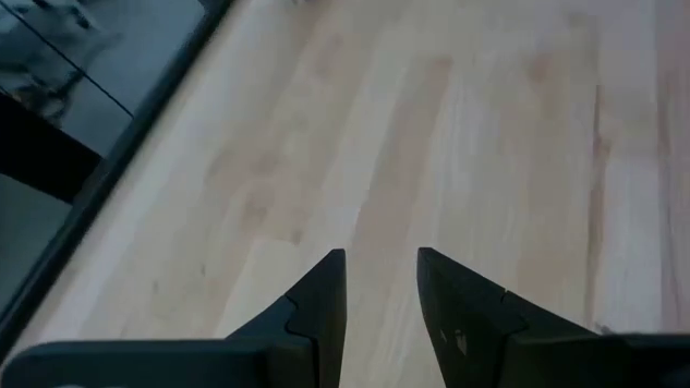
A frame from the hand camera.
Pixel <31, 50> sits 2410 millimetres from the camera.
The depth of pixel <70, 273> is 372 millimetres.
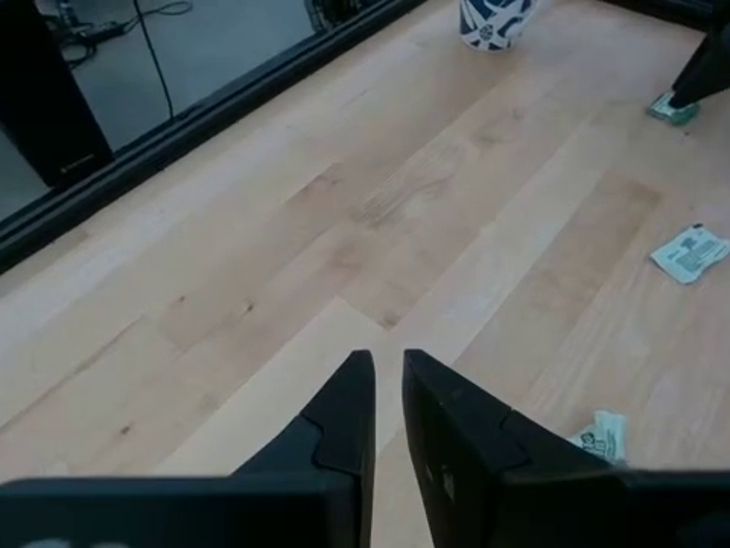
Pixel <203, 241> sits 378 millimetres from the camera.
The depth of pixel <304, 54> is 515 millimetres.
